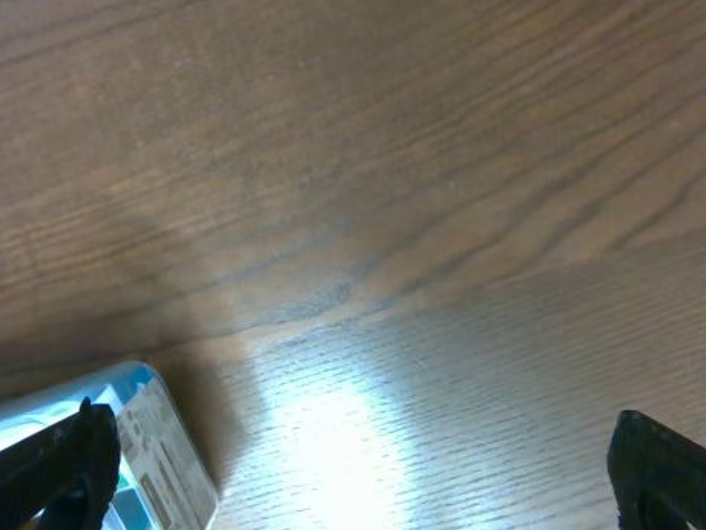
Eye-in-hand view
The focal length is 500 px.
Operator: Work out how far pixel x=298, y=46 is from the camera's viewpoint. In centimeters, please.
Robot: Approximately 25.5 cm.
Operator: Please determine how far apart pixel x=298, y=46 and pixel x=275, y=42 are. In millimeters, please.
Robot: The distance is about 12 mm.
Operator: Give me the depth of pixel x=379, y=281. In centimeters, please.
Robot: Its depth is about 27.5 cm.
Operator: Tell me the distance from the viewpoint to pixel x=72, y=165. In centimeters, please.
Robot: Estimated at 27.7 cm.
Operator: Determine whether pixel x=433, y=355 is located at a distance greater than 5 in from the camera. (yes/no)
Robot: Yes
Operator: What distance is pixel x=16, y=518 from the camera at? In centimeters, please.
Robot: About 7.0 cm.
